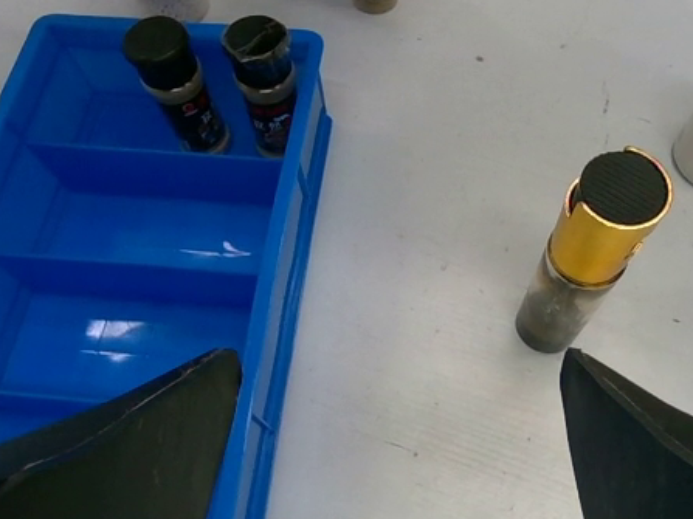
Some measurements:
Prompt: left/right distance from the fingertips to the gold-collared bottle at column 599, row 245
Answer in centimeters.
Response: Should be 8.4 centimeters to the right.

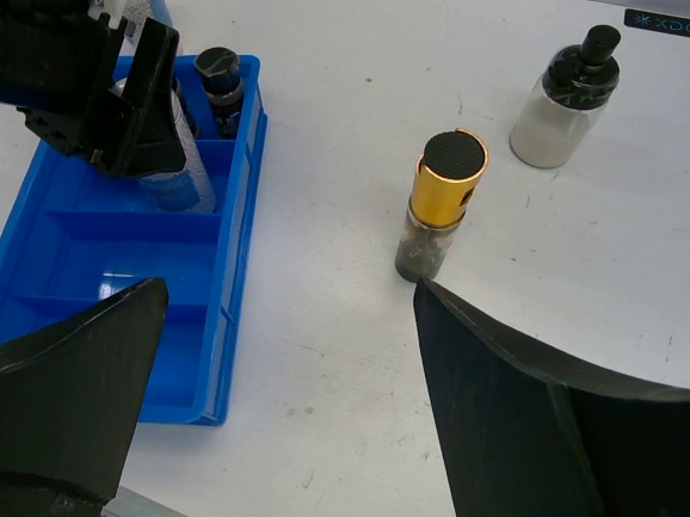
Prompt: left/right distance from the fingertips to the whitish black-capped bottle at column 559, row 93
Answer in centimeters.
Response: Should be 22.7 centimeters to the right.

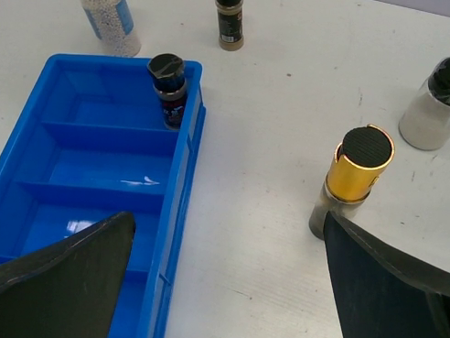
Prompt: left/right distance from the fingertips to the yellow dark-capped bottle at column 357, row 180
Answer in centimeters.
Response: Should be 9.8 centimeters to the right.

